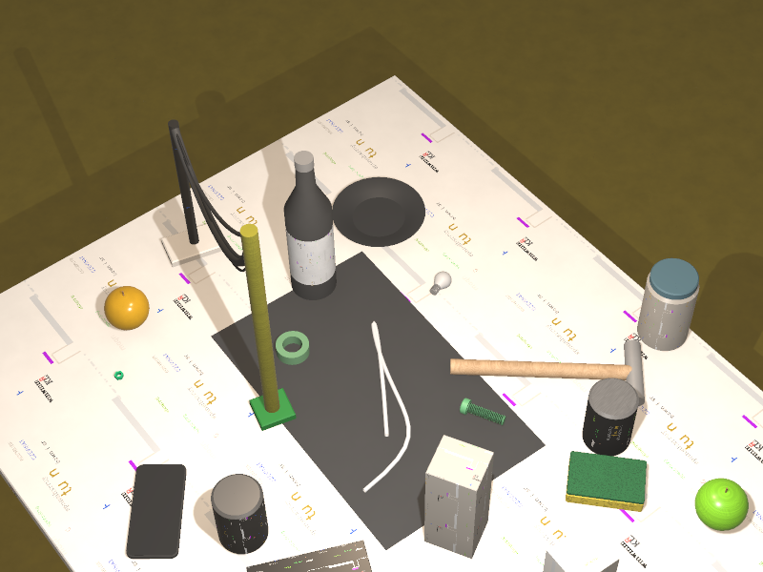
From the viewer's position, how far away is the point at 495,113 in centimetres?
397.0

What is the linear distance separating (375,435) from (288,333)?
9.13 inches

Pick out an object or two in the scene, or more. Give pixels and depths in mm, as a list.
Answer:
- bolt (481, 412): 2214 mm

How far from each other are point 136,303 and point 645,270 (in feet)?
5.528

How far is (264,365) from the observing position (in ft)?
6.965

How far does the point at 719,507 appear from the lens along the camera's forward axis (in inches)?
80.73

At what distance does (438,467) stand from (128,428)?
54.6 centimetres

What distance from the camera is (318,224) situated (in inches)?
88.01

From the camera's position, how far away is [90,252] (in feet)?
8.043

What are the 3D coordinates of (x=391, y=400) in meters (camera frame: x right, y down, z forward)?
(0.016, 0.180, 2.250)

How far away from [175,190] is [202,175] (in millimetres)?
86

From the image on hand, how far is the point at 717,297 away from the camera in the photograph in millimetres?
3555

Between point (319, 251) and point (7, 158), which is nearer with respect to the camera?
point (319, 251)

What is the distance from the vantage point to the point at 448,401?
7.375 feet

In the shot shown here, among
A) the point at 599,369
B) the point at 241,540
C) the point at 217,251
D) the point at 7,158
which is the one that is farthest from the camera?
the point at 7,158

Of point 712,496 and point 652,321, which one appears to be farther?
point 652,321

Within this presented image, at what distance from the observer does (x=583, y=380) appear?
2.269 meters

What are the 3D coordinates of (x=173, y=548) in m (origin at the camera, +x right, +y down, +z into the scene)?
(-0.303, 0.382, 2.085)
